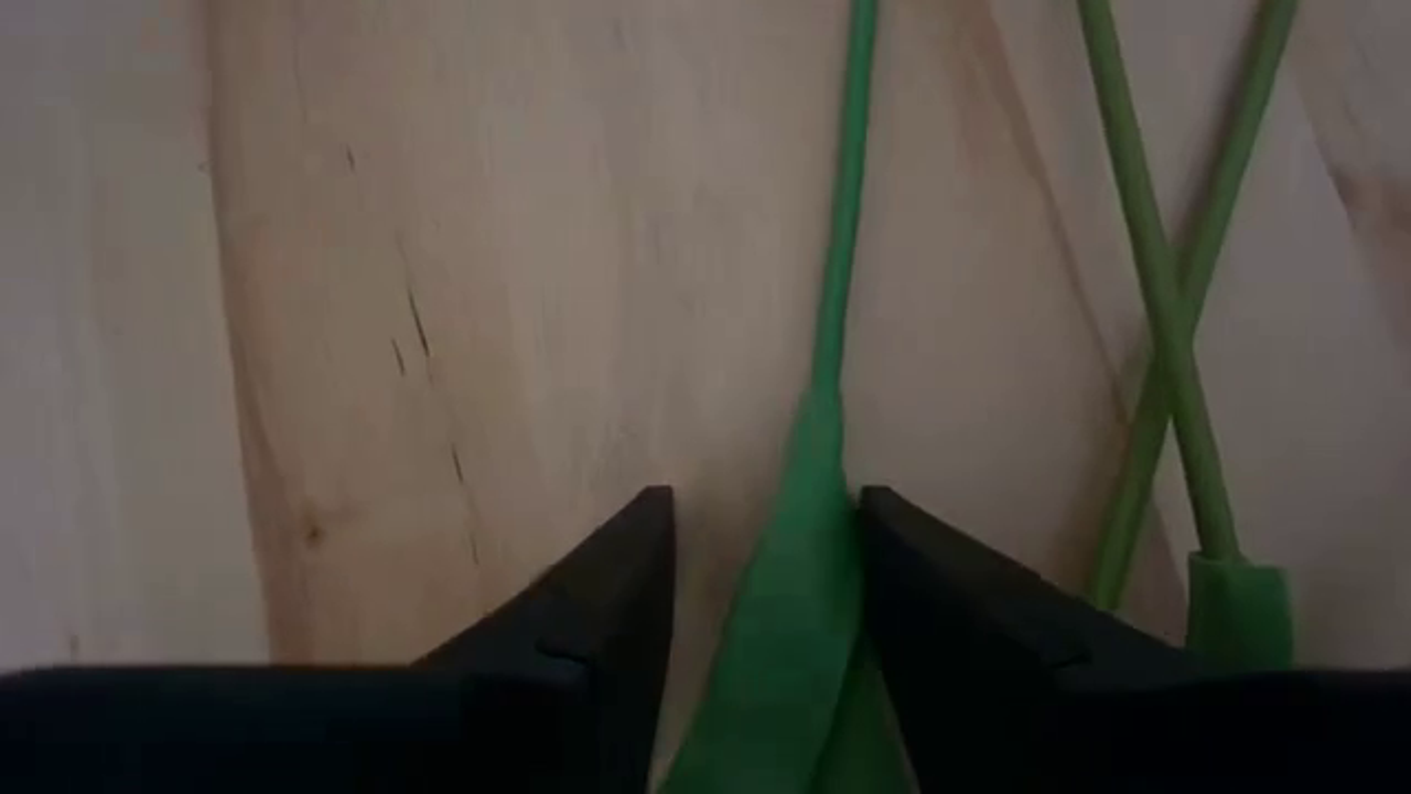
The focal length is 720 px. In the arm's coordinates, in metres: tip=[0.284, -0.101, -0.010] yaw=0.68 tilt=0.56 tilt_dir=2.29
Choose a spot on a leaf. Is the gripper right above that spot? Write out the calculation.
Leaf: at (783, 596)
Going straight down, the gripper lands at: (776, 527)
Offset right in the picture ~ 0.000 m
Offset up in the picture ~ -0.010 m
Picture right, in the arm's axes = (cos(yaw), sin(yaw)) = (cos(0.68), sin(0.68)) = (0.778, 0.629)
Picture up, in the arm's axes = (-sin(yaw), cos(yaw)) = (-0.629, 0.778)
Move = offset right * picture right + offset up * picture up = 0.000 * (0.778, 0.629) + (-0.010) * (-0.629, 0.778) = (0.006, -0.008) m
New position = tip + move = (0.284, -0.101) + (0.006, -0.008) = (0.290, -0.109) m
Distance to move = sqrt(0.006**2 + (-0.008)**2) = 0.010 m
Lined up (within 0.02 m)? 0.010 < 0.02, so yes
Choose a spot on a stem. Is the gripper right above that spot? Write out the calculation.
Stem: at (843, 245)
Going straight down, the gripper lands at: (776, 527)
Offset right in the picture ~ 0.010 m
Offset up in the picture ~ 0.041 m
Picture right, in the arm's axes = (cos(yaw), sin(yaw)) = (cos(0.68), sin(0.68)) = (0.778, 0.629)
Picture up, in the arm's axes = (-sin(yaw), cos(yaw)) = (-0.629, 0.778)
Move = offset right * picture right + offset up * picture up = 0.010 * (0.778, 0.629) + 0.041 * (-0.629, 0.778) = (-0.018, 0.038) m
New position = tip + move = (0.284, -0.101) + (-0.018, 0.038) = (0.266, -0.063) m
Distance to move = sqrt((-0.018)**2 + 0.038**2) = 0.042 m
Lined up (within 0.02 m)? 0.042 >= 0.02, so no
